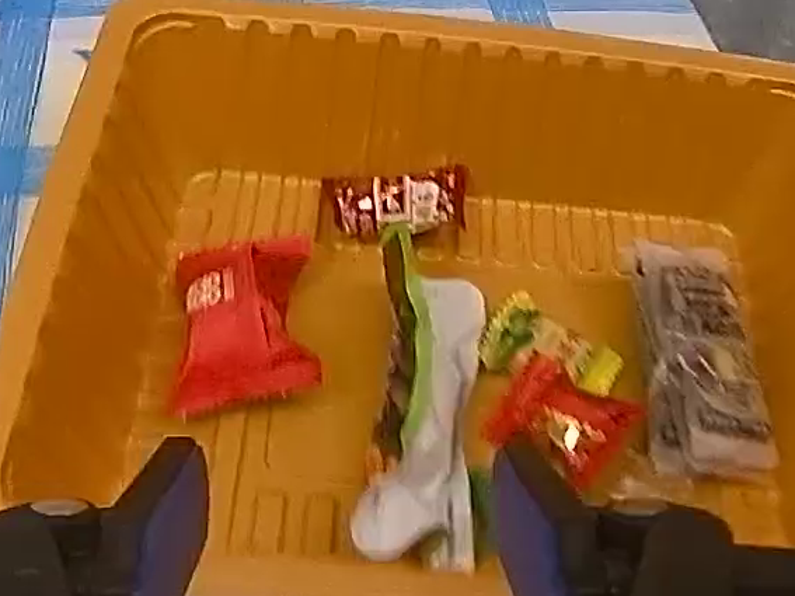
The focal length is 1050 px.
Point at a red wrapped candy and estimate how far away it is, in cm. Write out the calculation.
Position in the image: (237, 326)
Edges: (232, 243), (245, 407)
Span in the image = sqrt((245 - 232)^2 + (407 - 243)^2) = 165 px
Real span ≈ 5.6 cm
Distance from the camera = focal length * real span / span in the image = 1050 * 5.6 / 165 = 35.6 cm
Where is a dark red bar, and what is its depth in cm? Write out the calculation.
Position in the image: (398, 204)
Edges: (325, 212), (465, 198)
Span in the image = sqrt((465 - 325)^2 + (212 - 198)^2) = 141 px
Real span ≈ 5.1 cm
Distance from the camera = focal length * real span / span in the image = 1050 * 5.1 / 141 = 38.0 cm
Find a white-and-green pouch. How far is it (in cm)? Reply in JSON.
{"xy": [424, 393], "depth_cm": 31.5}
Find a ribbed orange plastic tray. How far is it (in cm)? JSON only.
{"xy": [788, 105], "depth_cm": 36.8}
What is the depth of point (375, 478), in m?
0.30
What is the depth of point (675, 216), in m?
0.40
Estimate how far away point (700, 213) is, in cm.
40.1
